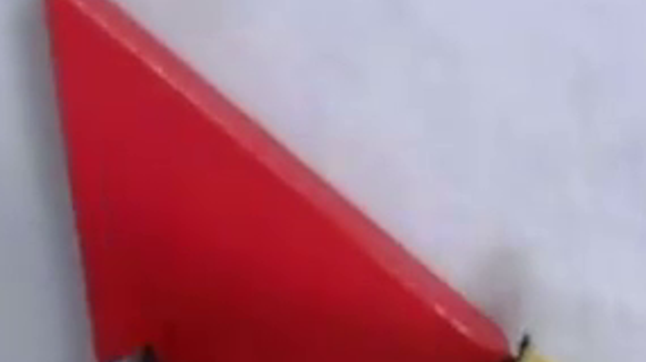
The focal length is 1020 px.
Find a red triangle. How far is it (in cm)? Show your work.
Location: (316, 356)
Opposite edges: (91, 323), (429, 272)
Size in pixels = √((429 − 91)² + (323 − 272)²) = 342 px
Actual size ≈ 4.0 cm
Depth = focal length × actual size ÷ size in pixels = 1020 × 4.0 ÷ 342 = 11.9 cm
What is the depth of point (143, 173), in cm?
11.2
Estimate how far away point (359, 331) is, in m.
0.115
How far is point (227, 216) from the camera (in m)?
0.112
